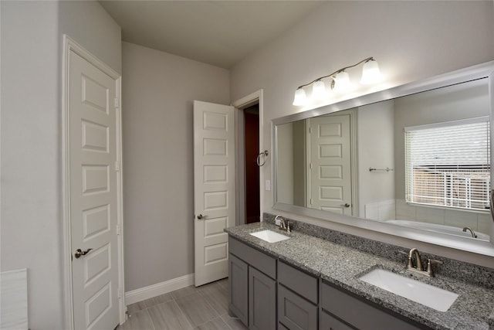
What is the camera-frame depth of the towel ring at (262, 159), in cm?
251.8
